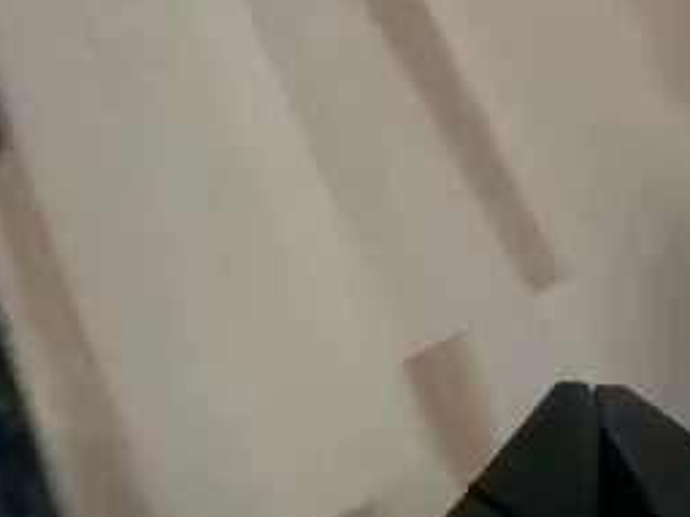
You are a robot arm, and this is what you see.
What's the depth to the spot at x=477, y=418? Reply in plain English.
Maybe 201 millimetres.
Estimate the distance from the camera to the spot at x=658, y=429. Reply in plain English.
Approximately 85 millimetres.
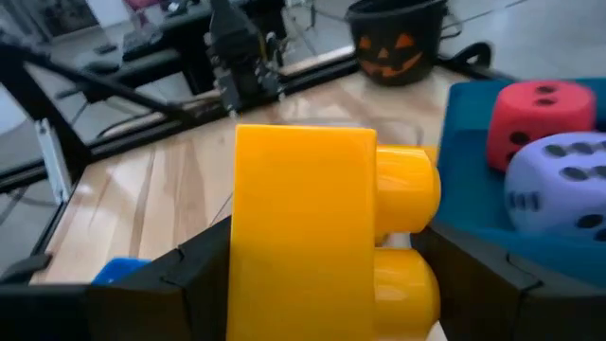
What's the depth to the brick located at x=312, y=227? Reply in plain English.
Maybe 77 millimetres.
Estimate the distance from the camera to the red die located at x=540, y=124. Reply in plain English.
Approximately 294 millimetres.
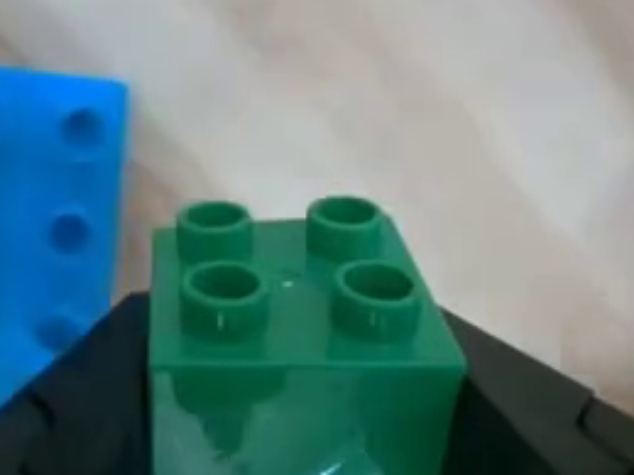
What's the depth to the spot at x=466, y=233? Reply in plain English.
Maybe 172 millimetres.
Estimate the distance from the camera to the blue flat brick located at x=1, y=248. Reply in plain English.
Approximately 116 millimetres.
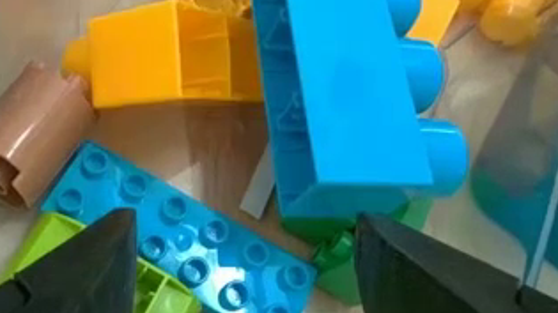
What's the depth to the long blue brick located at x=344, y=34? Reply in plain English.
Maybe 193 millimetres.
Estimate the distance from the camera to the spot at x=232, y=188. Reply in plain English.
Approximately 230 millimetres.
